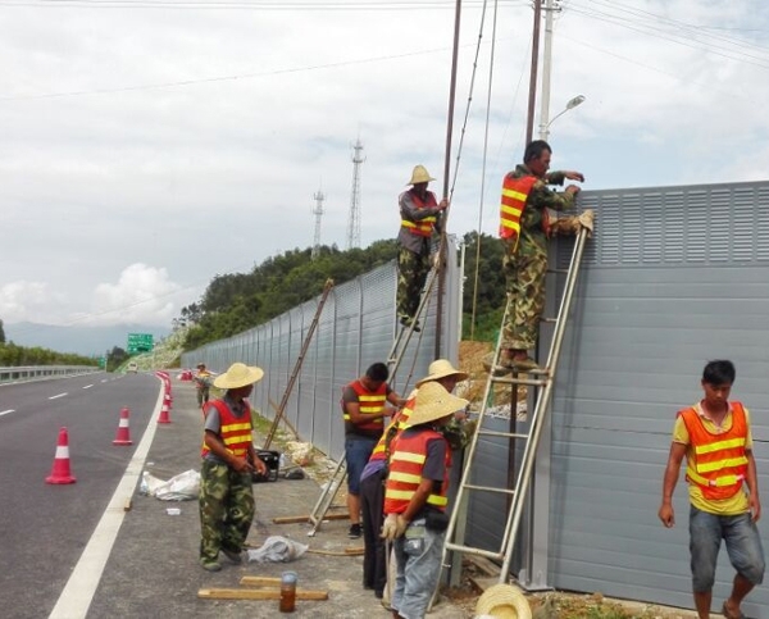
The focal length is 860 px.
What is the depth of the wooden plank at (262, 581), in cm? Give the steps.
Edges: (239, 581), (280, 582)
Actual size: about 30.1 cm
Size in pixels = sqrt((280 - 239)^2 + (582 - 581)^2) = 41 px
Distance = focal length * actual size / size in pixels = 860 * 30.1 / 41 = 631.4 cm
